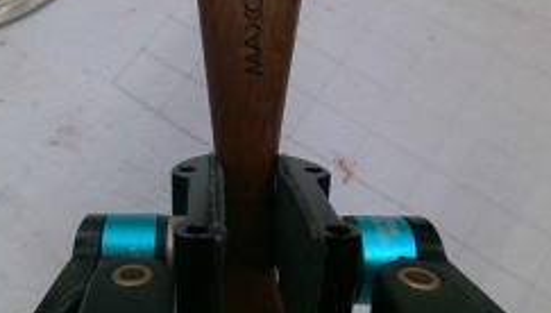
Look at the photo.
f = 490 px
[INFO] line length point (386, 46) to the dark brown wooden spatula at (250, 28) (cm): 13.1
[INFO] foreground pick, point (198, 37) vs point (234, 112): point (234, 112)
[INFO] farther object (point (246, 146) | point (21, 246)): point (21, 246)
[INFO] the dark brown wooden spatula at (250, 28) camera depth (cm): 8.9
